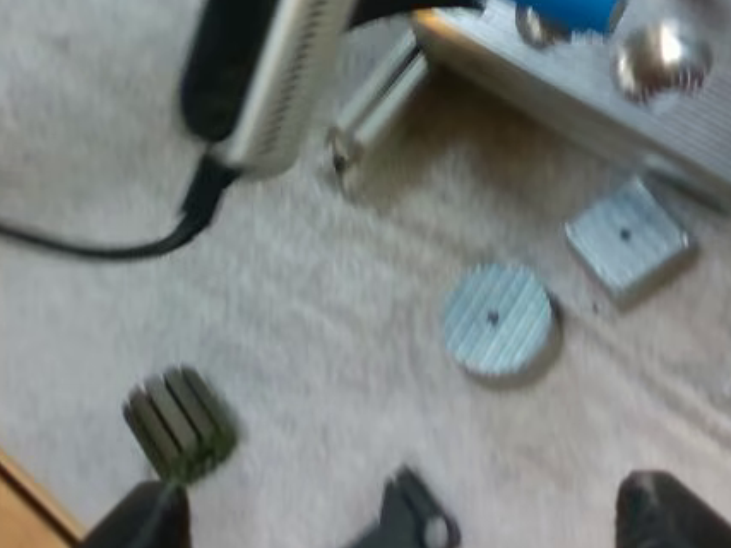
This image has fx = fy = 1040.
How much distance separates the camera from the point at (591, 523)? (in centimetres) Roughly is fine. 44
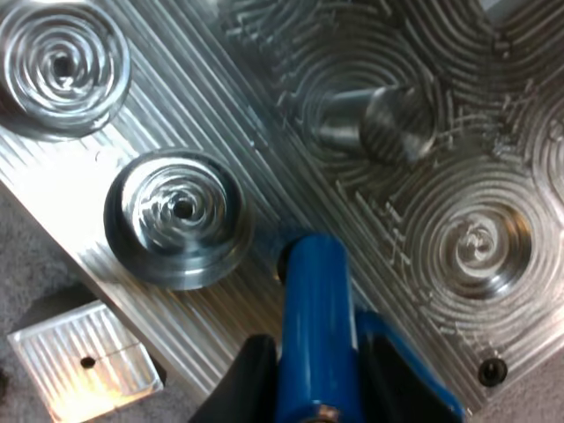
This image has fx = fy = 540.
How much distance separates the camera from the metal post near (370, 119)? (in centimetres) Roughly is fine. 11
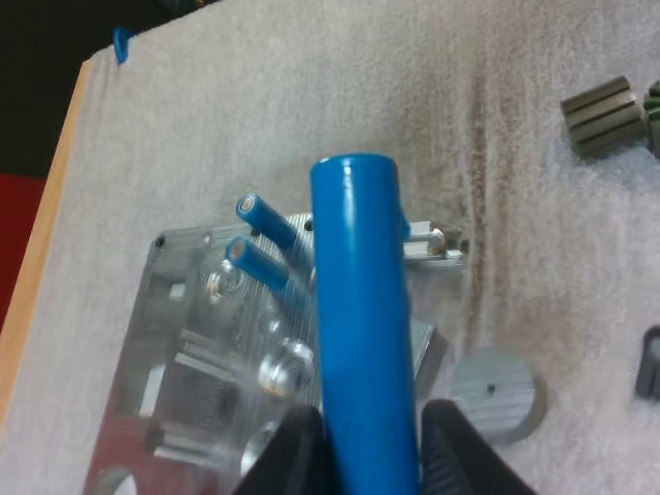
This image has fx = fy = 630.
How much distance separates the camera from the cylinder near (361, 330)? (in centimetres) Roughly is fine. 10
